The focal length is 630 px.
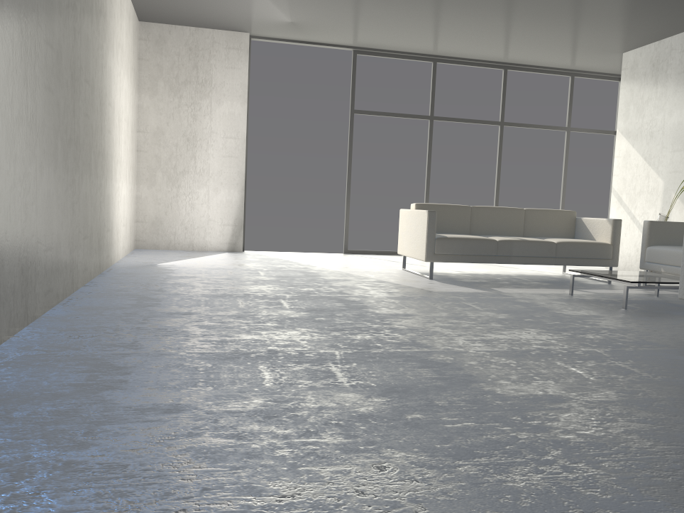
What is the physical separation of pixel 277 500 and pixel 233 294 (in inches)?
112

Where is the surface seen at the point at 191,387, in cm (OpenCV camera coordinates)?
(-48, 42, 200)

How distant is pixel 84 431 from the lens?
159cm

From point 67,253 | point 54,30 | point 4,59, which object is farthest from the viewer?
point 67,253

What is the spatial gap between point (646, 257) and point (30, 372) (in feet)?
16.7

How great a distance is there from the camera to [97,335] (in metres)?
2.68

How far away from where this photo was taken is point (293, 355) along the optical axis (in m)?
2.47

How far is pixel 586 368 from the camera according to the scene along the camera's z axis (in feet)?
8.12

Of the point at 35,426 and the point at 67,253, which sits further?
the point at 67,253

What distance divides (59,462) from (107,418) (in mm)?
285

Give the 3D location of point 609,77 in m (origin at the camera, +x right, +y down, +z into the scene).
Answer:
(3.56, -2.38, 8.36)

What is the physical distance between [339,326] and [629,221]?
16.9ft

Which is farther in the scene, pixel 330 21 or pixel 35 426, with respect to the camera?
pixel 330 21

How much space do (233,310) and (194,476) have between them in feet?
6.90

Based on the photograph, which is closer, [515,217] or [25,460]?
[25,460]

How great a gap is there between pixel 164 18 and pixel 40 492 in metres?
6.42

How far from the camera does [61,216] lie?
11.2ft

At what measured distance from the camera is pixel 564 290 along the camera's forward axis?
198 inches

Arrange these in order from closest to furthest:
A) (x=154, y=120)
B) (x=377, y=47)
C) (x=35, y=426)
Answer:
1. (x=35, y=426)
2. (x=154, y=120)
3. (x=377, y=47)

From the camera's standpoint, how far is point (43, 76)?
2980 millimetres

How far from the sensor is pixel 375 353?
257cm

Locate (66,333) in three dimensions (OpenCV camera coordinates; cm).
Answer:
(-118, 33, 270)

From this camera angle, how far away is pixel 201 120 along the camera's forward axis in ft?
23.5
